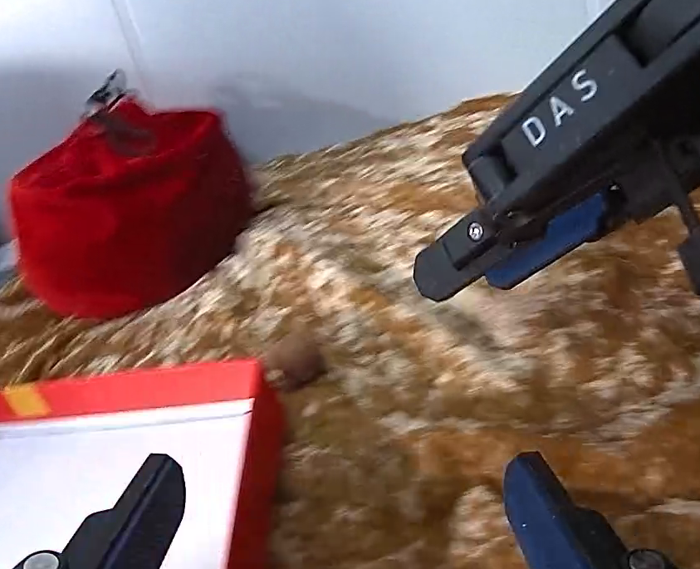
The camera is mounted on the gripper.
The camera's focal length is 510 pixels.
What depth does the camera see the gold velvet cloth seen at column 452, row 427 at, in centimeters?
Looks like 18 cm.
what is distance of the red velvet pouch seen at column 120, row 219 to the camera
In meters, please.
Its depth is about 0.27 m.
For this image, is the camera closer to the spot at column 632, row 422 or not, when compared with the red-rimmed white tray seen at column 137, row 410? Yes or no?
yes
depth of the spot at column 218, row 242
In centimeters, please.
The camera is 31 cm from the spot at column 218, row 242.
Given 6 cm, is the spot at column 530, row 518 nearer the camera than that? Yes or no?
no
